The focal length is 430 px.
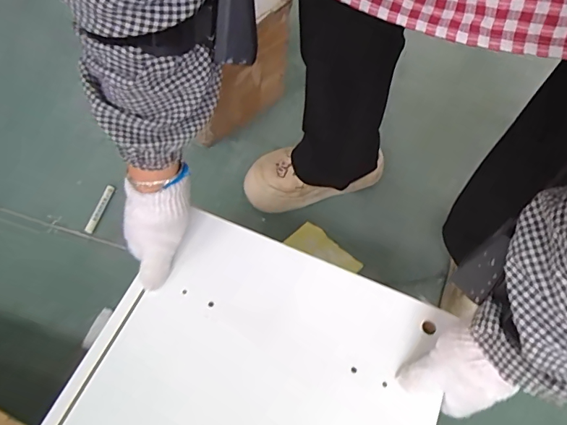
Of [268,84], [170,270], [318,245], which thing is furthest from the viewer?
[268,84]

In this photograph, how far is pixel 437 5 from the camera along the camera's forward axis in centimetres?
42.7

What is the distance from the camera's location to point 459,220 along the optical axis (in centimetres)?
64.0

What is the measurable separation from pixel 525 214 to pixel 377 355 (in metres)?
0.210

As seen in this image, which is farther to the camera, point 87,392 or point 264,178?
point 264,178

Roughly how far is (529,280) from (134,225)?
1.150ft

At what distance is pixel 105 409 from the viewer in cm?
40.8

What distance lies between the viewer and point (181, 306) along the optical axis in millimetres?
455

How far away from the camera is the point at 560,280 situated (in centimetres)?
26.0

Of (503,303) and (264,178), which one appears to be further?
(264,178)

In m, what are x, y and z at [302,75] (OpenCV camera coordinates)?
(0.044, -0.312, 0.979)

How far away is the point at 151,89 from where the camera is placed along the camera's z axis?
0.320 m

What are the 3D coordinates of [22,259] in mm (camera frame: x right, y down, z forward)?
(-433, 79, 715)

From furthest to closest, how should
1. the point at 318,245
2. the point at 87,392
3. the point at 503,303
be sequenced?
the point at 318,245
the point at 87,392
the point at 503,303

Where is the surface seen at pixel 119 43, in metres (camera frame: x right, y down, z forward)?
(-0.113, -0.117, 0.297)

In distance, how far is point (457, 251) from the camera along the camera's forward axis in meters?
0.641

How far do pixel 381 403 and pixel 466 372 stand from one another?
93 millimetres

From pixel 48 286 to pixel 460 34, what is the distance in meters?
0.670

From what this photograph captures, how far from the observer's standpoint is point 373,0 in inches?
17.29

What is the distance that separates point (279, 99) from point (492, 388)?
2.391 feet

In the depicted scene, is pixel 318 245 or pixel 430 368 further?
pixel 318 245

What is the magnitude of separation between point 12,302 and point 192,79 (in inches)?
21.19

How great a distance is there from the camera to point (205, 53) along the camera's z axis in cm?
33.5
